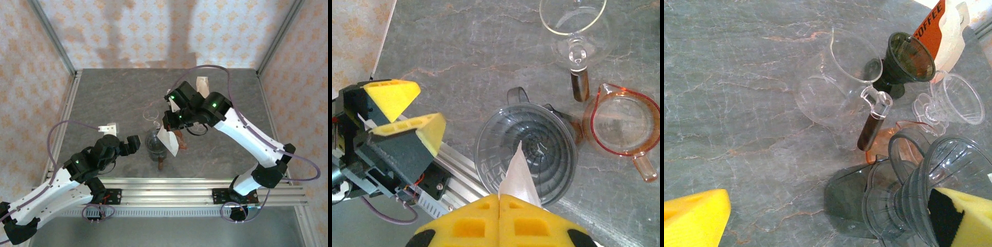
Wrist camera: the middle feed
So how far is the orange-rimmed measuring cup located at (625, 126) from the smoke-grey dripper located at (487, 142)? 221 millimeters
How far away from the viewer does the surface at (447, 55) sit? 469 millimeters
Depth estimate for the orange-rimmed measuring cup located at (625, 126), please. 318 millimeters
distance from the surface at (447, 55) to the surface at (647, 218)? 461 millimeters
Depth estimate for the smoke-grey dripper located at (487, 142), please. 234 millimeters
